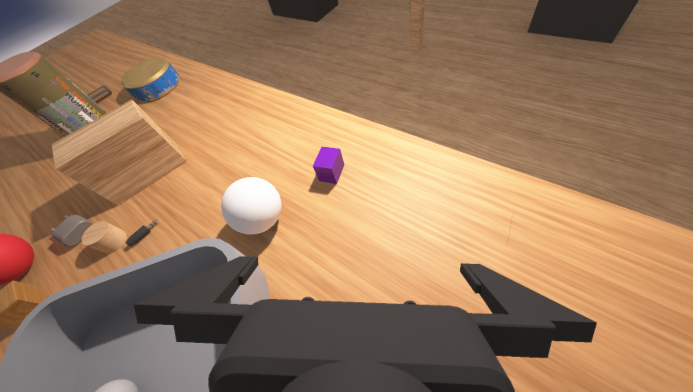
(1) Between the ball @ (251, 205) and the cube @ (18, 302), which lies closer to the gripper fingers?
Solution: ball
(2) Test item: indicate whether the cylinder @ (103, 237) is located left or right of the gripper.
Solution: left
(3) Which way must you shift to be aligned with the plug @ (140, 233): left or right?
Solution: left
